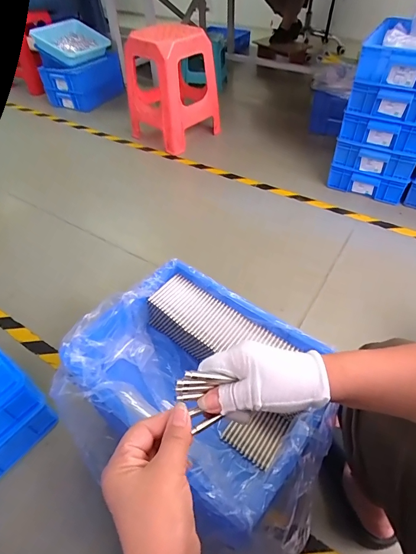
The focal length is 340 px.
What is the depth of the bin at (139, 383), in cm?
62.9
